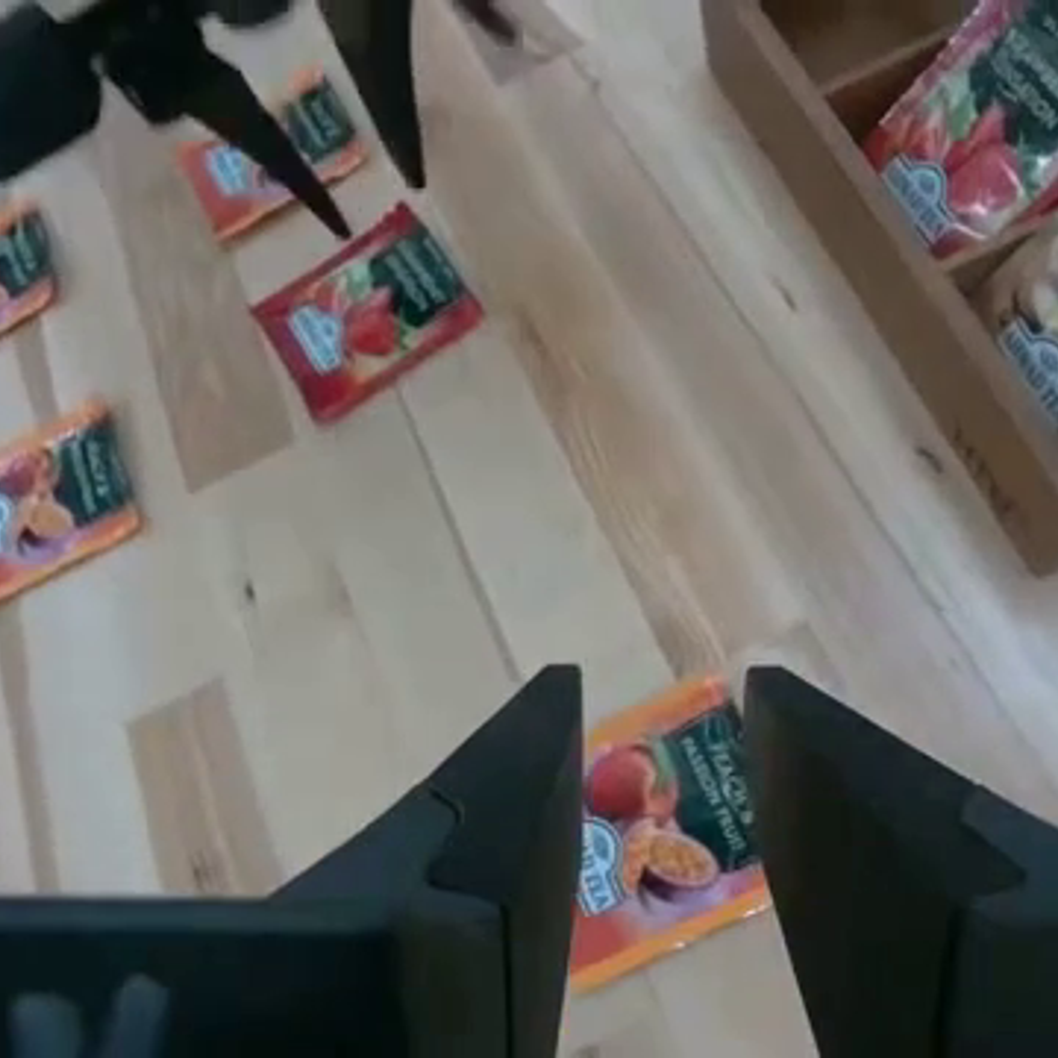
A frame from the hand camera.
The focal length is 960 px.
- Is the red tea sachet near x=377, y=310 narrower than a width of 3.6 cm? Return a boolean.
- false
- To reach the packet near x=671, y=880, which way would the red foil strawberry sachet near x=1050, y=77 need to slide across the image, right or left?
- left
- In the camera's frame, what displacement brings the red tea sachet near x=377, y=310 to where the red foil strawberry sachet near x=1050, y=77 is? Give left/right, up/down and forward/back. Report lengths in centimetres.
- 20.9 cm to the right / 4.4 cm up / 9.6 cm back
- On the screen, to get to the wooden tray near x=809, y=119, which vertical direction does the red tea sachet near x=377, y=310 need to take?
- up
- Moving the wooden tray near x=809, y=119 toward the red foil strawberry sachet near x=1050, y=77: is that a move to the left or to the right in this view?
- right
